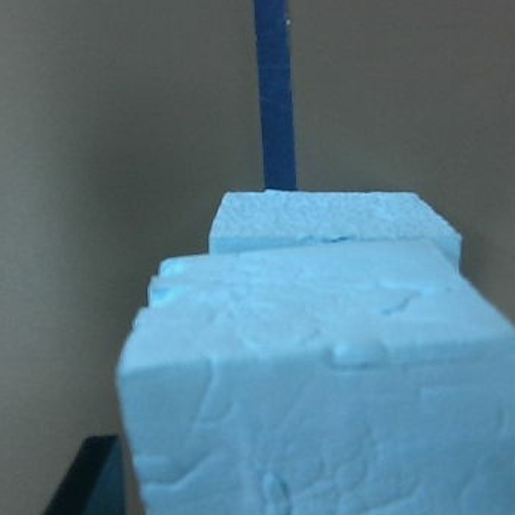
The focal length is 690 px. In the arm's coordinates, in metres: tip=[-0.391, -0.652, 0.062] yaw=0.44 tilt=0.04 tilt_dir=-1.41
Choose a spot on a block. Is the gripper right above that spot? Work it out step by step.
Block: pixel (271, 219)
Spot straight below the gripper: (315, 345)
Gap right in the picture ≈ -0.012 m
Gap up in the picture ≈ 0.049 m
Picture right, in the arm's axes = (cos(yaw), sin(yaw)) = (cos(0.44), sin(0.44)) = (0.905, 0.426)
Picture up, in the arm's axes = (-sin(yaw), cos(yaw)) = (-0.426, 0.905)
Move = gap right × picture right + gap up × picture up = -0.012 × (0.905, 0.426) + 0.049 × (-0.426, 0.905) = (-0.032, 0.039) m
Goal = tip + move = (-0.391, -0.652) + (-0.032, 0.039) = (-0.423, -0.613) m
Distance to move = √((-0.032)² + 0.039²) = 0.050 m
Lined up (within 0.02 m)? 0.050 ≥ 0.02, so no
